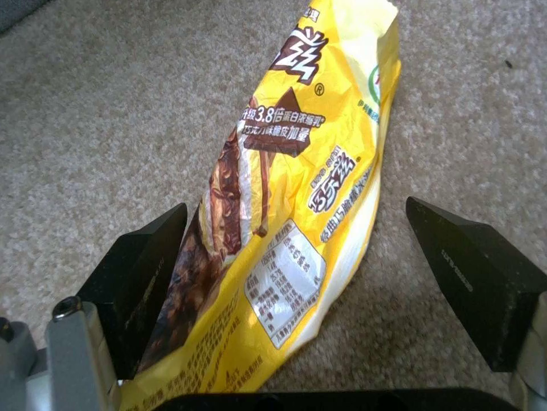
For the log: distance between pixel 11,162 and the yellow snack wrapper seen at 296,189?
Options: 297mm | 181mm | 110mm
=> 181mm
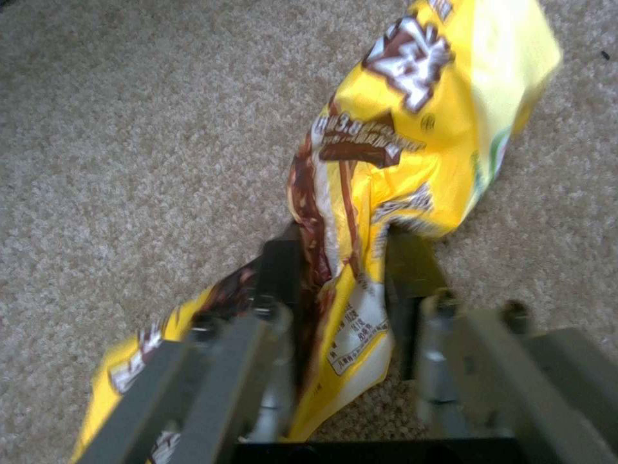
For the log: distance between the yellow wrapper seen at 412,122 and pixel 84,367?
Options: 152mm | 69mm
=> 152mm
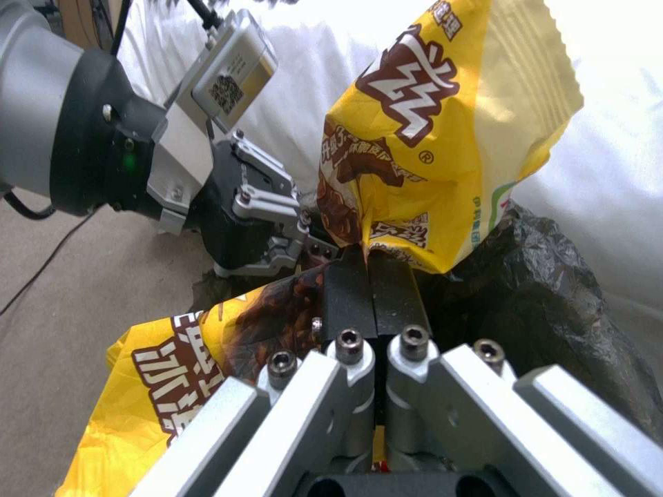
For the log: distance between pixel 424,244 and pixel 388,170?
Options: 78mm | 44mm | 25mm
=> 25mm
